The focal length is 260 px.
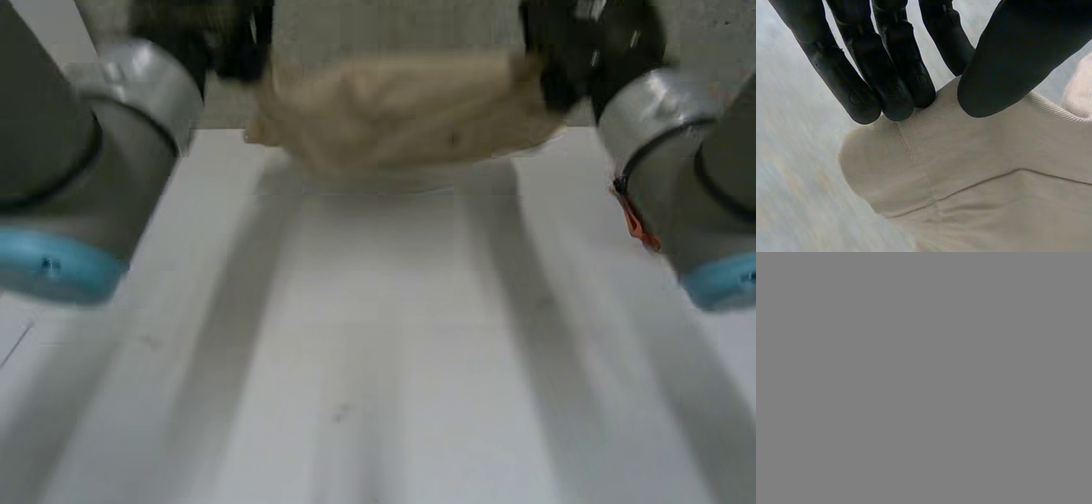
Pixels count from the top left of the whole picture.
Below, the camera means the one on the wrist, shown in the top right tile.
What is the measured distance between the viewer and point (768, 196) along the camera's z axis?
55.5 centimetres

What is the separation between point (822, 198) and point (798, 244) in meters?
0.104

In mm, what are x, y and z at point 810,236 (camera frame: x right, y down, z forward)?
(-243, 237, 556)

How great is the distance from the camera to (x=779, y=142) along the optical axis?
57.9cm

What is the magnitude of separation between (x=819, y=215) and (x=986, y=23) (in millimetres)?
654

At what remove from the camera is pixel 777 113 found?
589mm

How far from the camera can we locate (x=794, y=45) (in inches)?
24.55

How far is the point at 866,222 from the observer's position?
58.1cm

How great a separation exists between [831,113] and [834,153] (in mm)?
95

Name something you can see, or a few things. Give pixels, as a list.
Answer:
- tan cloth (999,208)

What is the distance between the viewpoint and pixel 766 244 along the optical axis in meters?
0.539

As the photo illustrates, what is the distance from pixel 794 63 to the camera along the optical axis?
0.616 m

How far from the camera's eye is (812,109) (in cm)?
60.4

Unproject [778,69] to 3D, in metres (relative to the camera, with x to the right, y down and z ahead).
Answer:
(-0.342, -0.133, 0.606)

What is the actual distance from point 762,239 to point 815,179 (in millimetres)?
154
